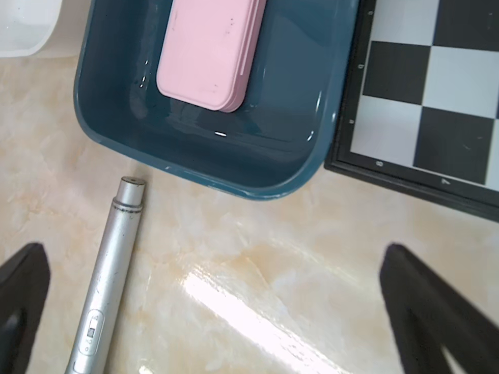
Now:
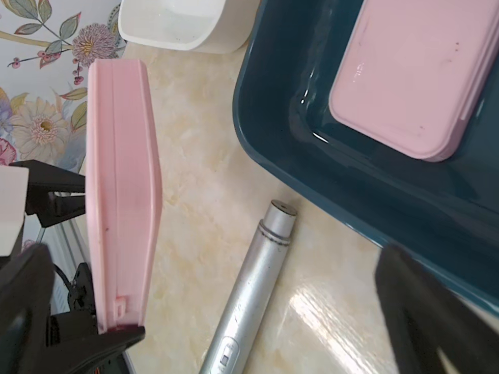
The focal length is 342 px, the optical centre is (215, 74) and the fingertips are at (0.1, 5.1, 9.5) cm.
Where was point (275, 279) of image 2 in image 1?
[131, 245]
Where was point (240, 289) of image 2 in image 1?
[100, 263]
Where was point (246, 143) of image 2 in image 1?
[86, 127]
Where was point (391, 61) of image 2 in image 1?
[193, 39]
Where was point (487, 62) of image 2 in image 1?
[252, 31]
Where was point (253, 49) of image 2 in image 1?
[87, 43]
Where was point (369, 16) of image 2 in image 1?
[177, 6]
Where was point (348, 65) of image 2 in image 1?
[166, 48]
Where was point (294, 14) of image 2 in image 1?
[122, 10]
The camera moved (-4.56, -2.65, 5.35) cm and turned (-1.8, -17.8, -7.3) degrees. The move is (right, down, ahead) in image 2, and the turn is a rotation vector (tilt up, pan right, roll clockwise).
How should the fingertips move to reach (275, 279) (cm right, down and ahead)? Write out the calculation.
Match in image 1: (131, 245)
Lens distortion: small
With the camera's turn undone = (131, 245) rotated by (1.8, 17.8, 7.3) degrees = (220, 221)
Parallax in y = 221 − 279 = -58 px
Pixels from centre = 221 − 74 = 147 px
Depth = (focal length × move down − pixels from centre × move ahead) / parallax = (342 × (-2.65) − 147 × 5.35) / (-58) = (-906.3 − 786.45) / (-58) = -1692.75 / (-58) = 29.2 cm
Right of the camera ≈ 5.1 cm
Down from the camera ≈ 16.4 cm
Offset = (right, down, depth) − fingertips = (5.1, 16.4, 29.2) − (0.1, 5.1, 9.5) = (5.0, 11.3, 19.7) cm
Would closing now pinch that exact spot? no
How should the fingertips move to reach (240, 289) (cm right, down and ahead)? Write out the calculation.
Match in image 1: (100, 263)
Lens distortion: small
With the camera's turn undone = (100, 263) rotated by (1.8, 17.8, 7.3) degrees = (191, 230)
Parallax in y = 230 − 289 = -59 px
Pixels from centre = 230 − 74 = 156 px
Depth = (focal length × move down − pixels from centre × move ahead) / parallax = (342 × (-2.65) − 156 × 5.35) / (-59) = (-906.3 − 834.6) / (-59) = -1740.9 / (-59) = 29.5 cm
Right of the camera ≈ 2.1 cm
Down from the camera ≈ 17.4 cm
Offset = (right, down, depth) − fingertips = (2.1, 17.4, 29.5) − (0.1, 5.1, 9.5) = (2.0, 12.3, 20.0) cm
Would closing now pinch that exact spot? no
